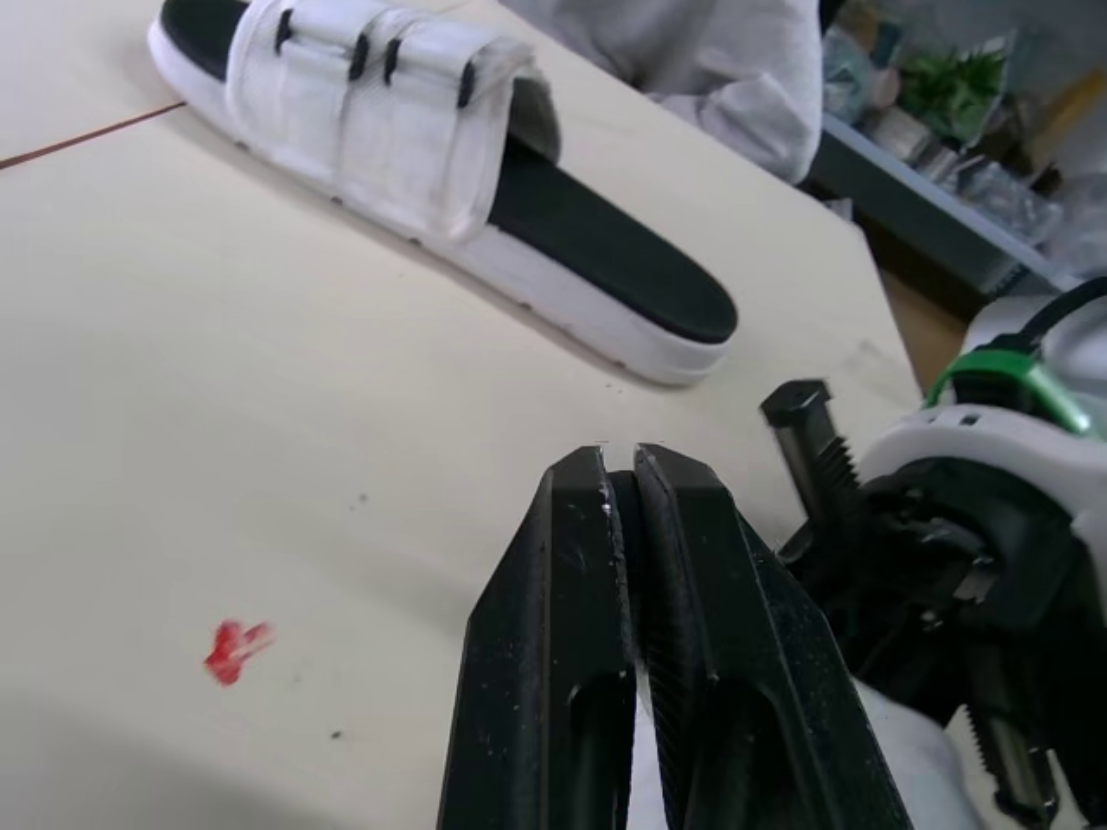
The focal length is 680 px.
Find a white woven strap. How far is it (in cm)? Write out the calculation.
Pixel: (377, 99)
Edges: (233, 45), (503, 153)
Span in the image = √((503 − 233)² + (153 − 45)²) = 291 px
Actual span ≈ 10.0 cm
Distance from the camera = focal length × actual span / span in the image = 680 × 10.0 / 291 = 23.4 cm
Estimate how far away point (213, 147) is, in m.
0.25
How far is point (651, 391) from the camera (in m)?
0.28
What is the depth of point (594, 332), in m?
0.27
